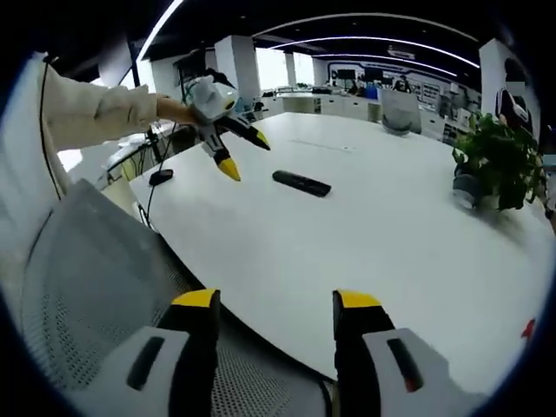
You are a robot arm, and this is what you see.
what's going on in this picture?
a fisheye view from a gripper looks across a white table in an office, with another yellow-tipped gripper reaching in from the left.
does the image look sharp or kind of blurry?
it's a bit soft and low-res, with strong fisheye distortion and dark corners.
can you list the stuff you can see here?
a white table, a black remote-like object, a potted plant, a grey mesh chair, and grippers with yellow tips.
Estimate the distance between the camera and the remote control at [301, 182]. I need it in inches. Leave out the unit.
16.3
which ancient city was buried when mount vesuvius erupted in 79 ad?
pompeii was buried, along with nearby towns like herculaneum.
